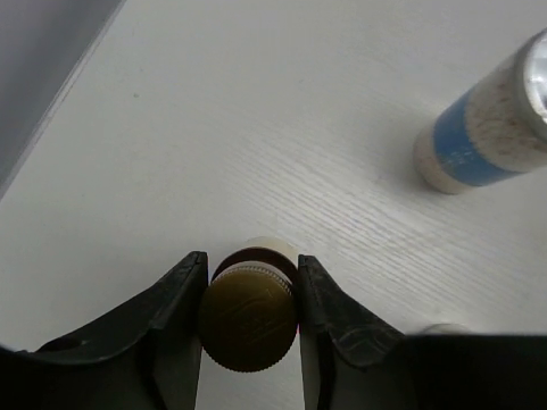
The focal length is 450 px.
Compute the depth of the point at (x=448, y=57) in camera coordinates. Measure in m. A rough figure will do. 0.35 m.
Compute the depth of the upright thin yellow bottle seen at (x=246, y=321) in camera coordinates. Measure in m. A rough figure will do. 0.12 m.
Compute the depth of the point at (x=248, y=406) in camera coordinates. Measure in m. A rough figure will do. 0.31 m.
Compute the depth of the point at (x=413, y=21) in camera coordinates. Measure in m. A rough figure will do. 0.35 m.
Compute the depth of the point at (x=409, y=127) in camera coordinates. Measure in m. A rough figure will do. 0.34 m.
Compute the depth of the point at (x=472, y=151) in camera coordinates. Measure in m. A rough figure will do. 0.25 m.
